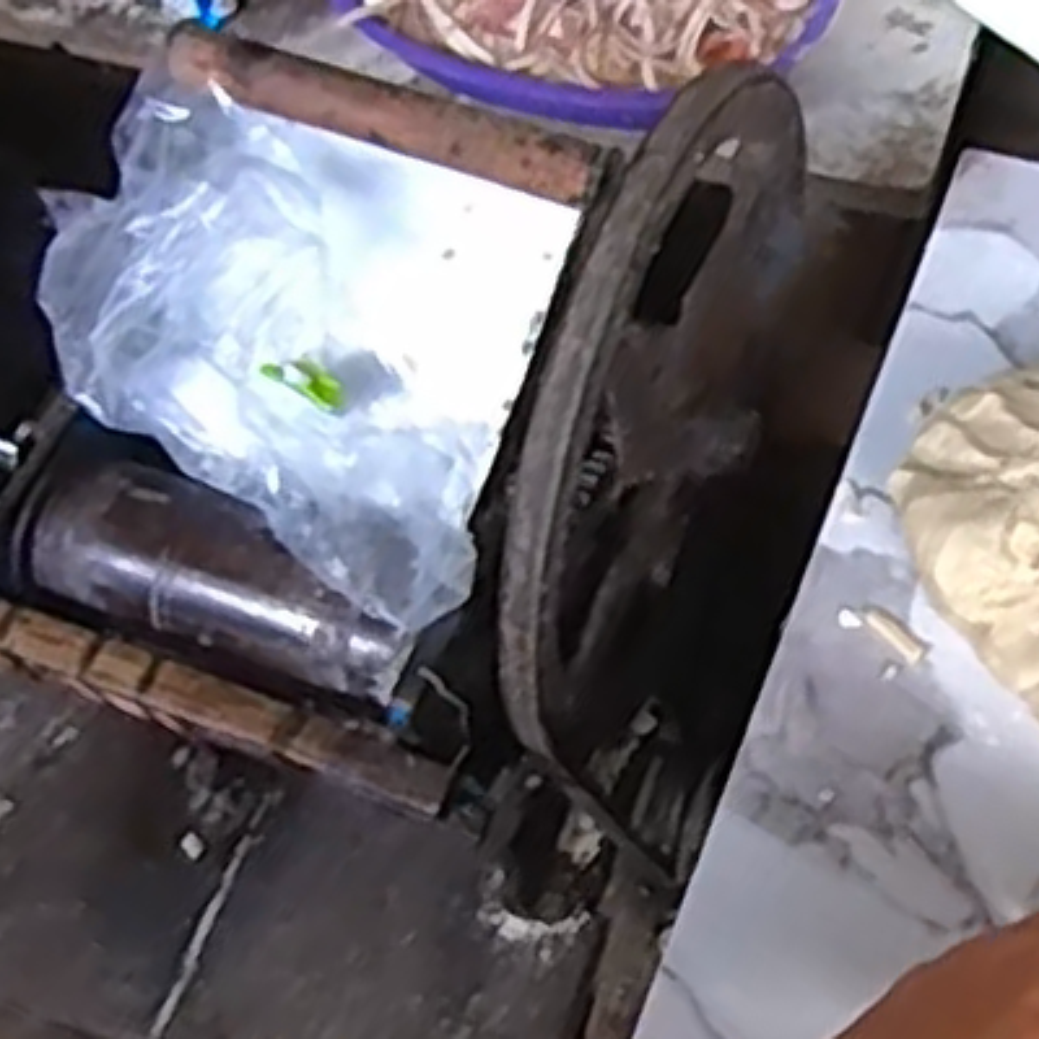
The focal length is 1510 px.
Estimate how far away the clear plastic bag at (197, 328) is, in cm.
52.9
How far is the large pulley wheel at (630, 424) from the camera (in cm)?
56.3
